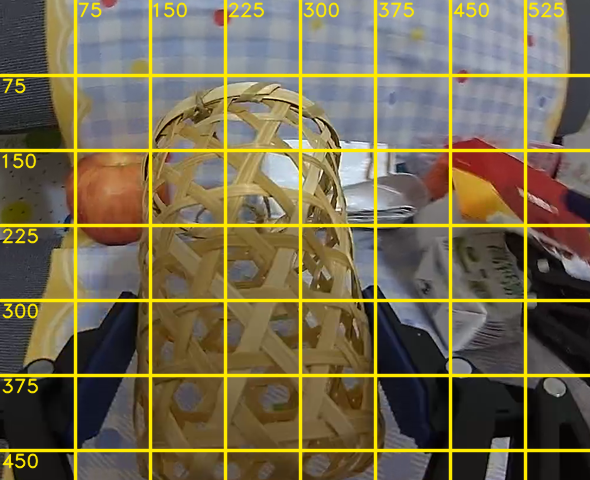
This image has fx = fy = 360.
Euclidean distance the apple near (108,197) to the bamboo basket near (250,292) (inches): 7.2
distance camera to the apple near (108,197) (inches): 8.8
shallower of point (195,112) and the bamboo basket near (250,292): bamboo basket near (250,292)
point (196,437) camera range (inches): 2.8
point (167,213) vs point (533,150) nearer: point (167,213)
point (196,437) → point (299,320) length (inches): 1.5
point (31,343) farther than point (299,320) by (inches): 3.2
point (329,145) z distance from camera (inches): 5.5
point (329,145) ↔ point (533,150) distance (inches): 9.8
